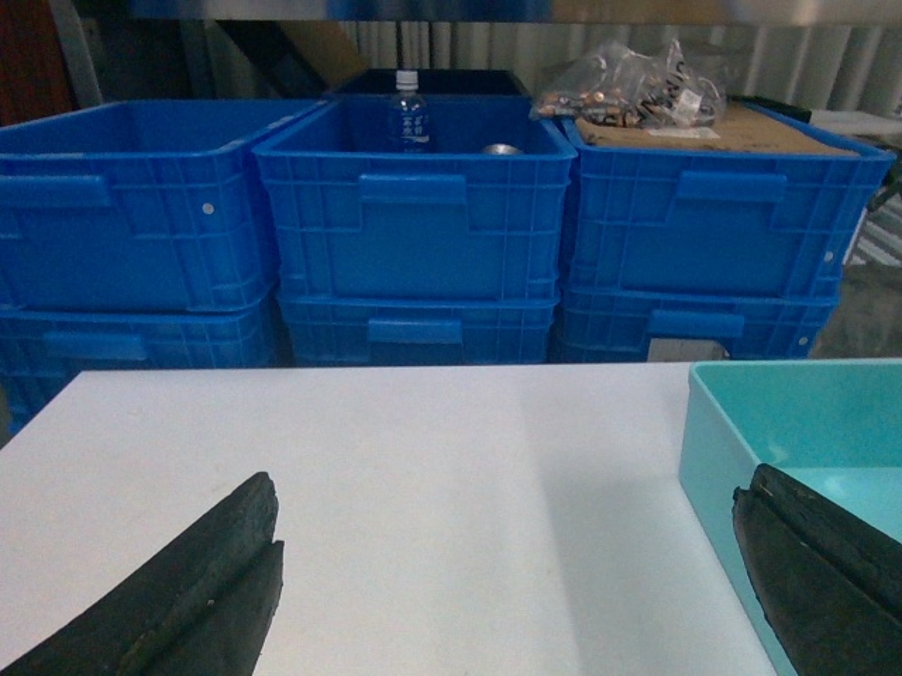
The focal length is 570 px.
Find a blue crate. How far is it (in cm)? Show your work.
Pixel: (448, 224)
Endpoints: (271, 199), (563, 199)
Apparent size = 563 - 271 = 292 px
Real size ≈ 29.0 cm
Depth = focal length · real size / apparent size = 570 · 29.0 / 292 = 56.6 cm
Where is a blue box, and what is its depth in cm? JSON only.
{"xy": [668, 221], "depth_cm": 60.9}
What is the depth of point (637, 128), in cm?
74.1
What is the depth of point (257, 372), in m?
0.591
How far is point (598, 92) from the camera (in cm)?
75.1
